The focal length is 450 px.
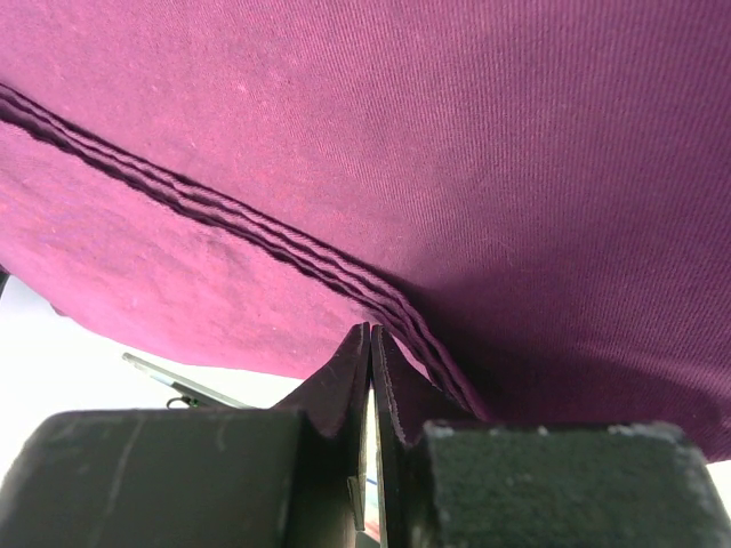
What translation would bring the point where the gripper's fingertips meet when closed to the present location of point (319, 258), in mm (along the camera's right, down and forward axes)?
(-17, -25, 0)

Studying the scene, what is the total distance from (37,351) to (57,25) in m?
0.841

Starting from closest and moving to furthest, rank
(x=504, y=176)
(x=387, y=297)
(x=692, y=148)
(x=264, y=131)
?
(x=692, y=148), (x=504, y=176), (x=264, y=131), (x=387, y=297)

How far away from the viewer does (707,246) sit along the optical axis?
0.261 feet

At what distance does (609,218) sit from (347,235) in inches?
2.85

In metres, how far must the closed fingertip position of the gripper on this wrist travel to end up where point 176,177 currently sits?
0.087

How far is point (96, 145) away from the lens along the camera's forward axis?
6.30 inches

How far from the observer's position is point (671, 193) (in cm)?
7.6

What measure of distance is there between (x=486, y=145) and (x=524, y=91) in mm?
13

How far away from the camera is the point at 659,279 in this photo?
3.56 inches

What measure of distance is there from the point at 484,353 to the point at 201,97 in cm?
11.1

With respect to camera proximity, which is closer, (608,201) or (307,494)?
(307,494)

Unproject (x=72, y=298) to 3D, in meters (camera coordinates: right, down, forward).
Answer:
(-0.208, 0.012, 0.307)

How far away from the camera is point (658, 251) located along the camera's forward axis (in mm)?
86

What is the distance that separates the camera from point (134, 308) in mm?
266

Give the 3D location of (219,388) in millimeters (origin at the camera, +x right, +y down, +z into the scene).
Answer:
(-192, 133, 556)

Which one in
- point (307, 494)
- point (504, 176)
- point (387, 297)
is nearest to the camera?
point (307, 494)

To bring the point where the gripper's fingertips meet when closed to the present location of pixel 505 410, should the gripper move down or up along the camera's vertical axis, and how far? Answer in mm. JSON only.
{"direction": "down", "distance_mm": 27}

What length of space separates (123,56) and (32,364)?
2.818 ft

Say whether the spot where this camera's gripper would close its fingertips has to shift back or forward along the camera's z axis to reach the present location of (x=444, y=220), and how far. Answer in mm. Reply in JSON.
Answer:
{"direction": "back", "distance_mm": 42}

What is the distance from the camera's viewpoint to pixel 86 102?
0.477 feet

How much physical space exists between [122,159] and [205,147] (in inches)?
1.81

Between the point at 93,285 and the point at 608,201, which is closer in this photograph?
the point at 608,201

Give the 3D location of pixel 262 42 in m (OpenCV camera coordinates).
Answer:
(-0.024, -0.050, 0.093)

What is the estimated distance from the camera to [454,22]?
7.1 centimetres

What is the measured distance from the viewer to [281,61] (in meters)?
0.095
